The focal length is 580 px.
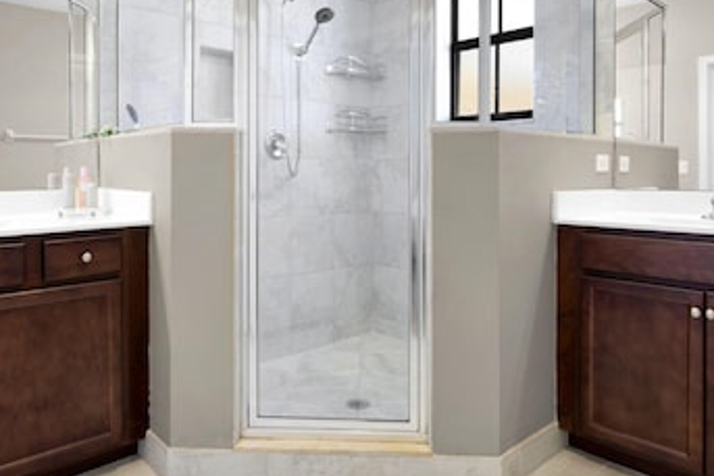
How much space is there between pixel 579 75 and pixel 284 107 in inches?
57.5

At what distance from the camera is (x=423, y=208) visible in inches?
83.0

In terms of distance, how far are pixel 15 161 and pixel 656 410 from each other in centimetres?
262

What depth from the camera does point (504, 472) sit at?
83.7 inches

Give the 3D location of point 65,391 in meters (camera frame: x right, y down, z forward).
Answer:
(-0.99, 0.51, 1.99)

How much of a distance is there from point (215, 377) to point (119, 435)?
413mm

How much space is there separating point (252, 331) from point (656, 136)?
1.88 metres

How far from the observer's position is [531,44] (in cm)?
258

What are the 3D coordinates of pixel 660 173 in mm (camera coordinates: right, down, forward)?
(1294, -287, 2536)

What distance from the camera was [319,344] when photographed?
244 centimetres

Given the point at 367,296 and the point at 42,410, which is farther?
the point at 367,296

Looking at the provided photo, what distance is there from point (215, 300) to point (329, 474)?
0.73 metres

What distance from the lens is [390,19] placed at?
2.17 metres

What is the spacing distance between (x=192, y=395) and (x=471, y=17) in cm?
171

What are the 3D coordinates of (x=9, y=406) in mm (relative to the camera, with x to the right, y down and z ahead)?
(-1108, 528, 1869)

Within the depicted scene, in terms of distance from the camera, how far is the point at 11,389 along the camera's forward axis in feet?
6.13

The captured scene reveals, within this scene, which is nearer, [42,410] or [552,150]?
[42,410]

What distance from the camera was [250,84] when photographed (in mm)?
2095

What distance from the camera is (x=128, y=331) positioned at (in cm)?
213

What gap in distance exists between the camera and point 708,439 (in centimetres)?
200
